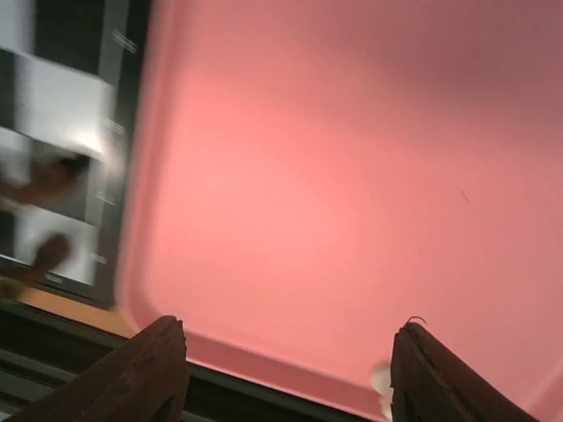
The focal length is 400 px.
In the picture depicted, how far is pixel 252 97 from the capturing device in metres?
0.156

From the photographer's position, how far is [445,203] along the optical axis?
0.541 ft

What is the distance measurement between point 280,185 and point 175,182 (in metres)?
0.046

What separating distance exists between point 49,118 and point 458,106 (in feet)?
0.513

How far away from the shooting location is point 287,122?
0.521 feet

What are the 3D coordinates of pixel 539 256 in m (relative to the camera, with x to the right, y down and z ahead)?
(0.111, 0.019, 0.170)

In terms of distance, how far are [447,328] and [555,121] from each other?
0.103 meters

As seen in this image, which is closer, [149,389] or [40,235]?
[149,389]

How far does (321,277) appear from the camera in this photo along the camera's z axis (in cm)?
18.8

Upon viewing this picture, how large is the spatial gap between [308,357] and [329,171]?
0.103 m

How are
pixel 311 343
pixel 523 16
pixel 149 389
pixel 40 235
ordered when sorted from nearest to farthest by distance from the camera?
pixel 149 389, pixel 523 16, pixel 40 235, pixel 311 343

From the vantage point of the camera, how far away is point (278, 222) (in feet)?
0.585

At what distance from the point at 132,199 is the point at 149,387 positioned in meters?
0.109

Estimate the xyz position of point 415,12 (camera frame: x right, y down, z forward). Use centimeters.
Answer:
(4.7, -6.9, 13.7)

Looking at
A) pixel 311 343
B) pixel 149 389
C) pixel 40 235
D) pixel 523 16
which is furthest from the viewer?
pixel 311 343

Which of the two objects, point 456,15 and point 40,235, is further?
point 40,235

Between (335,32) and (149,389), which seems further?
(335,32)

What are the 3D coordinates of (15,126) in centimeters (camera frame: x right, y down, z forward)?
(-10.5, -3.3, 15.8)

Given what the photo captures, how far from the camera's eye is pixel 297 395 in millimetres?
227

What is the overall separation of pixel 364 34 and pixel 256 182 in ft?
0.235

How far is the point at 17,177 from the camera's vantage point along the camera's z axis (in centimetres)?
16.7

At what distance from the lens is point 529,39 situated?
136 millimetres

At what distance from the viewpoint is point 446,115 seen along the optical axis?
0.150 meters
